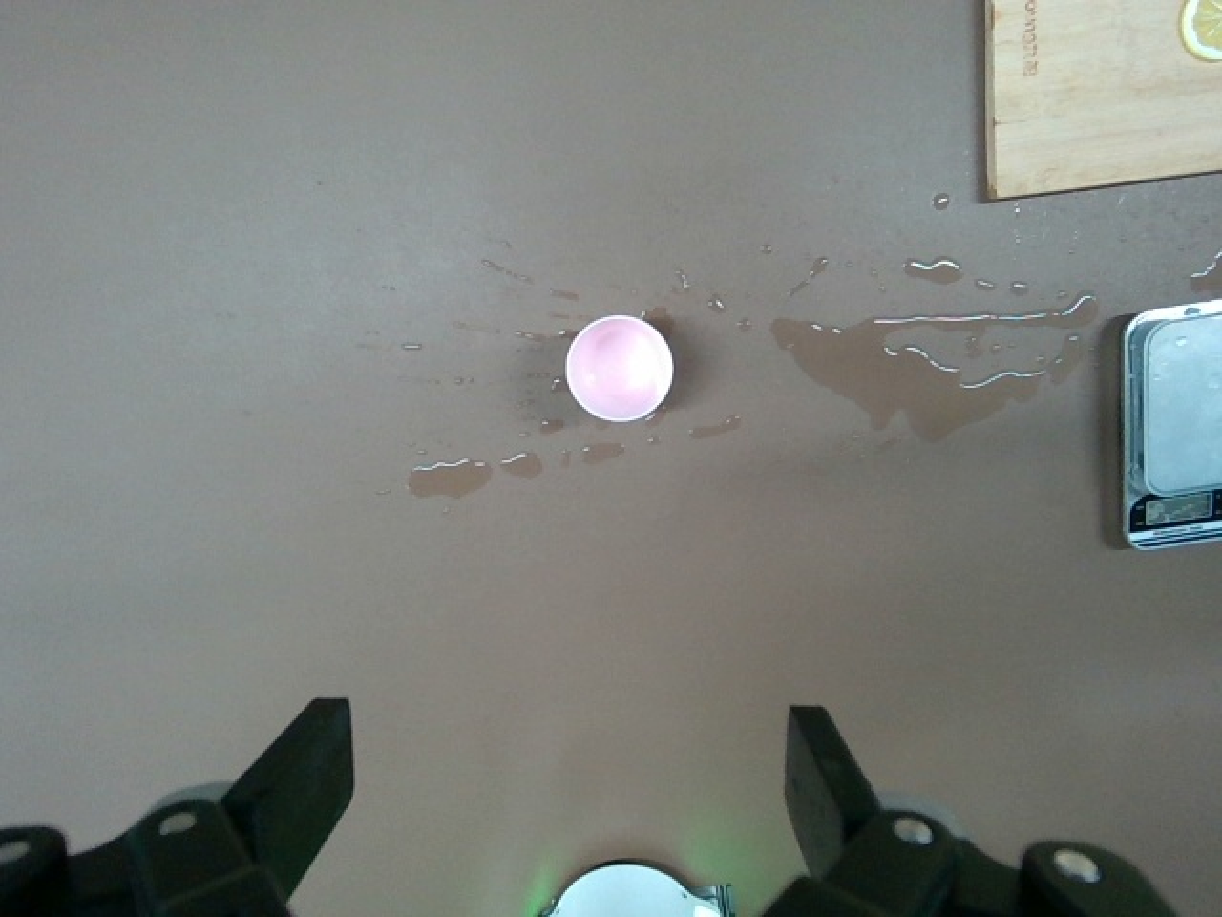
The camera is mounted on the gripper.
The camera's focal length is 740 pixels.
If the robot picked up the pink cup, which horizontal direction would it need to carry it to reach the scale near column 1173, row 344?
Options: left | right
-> right
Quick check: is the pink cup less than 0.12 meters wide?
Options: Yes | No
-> Yes
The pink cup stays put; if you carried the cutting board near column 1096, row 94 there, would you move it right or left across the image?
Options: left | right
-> left
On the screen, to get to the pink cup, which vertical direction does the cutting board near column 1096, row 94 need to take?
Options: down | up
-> down
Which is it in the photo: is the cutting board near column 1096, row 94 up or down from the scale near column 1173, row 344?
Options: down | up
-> up
